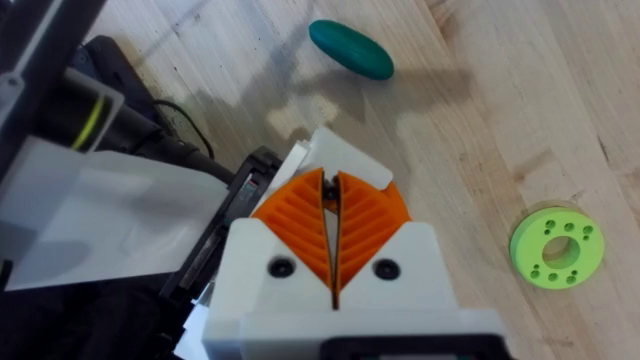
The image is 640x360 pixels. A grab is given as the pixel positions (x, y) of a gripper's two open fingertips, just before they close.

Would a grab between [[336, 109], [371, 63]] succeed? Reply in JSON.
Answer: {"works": false, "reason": "finger_hits_object"}

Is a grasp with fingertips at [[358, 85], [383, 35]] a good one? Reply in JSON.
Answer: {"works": true}

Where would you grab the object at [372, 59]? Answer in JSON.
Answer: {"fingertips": [[339, 77], [365, 23]]}

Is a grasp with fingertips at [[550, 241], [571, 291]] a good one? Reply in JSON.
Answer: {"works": true}

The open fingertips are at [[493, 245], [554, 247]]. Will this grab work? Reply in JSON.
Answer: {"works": true}

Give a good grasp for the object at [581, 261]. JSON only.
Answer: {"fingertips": [[498, 258], [555, 247]]}

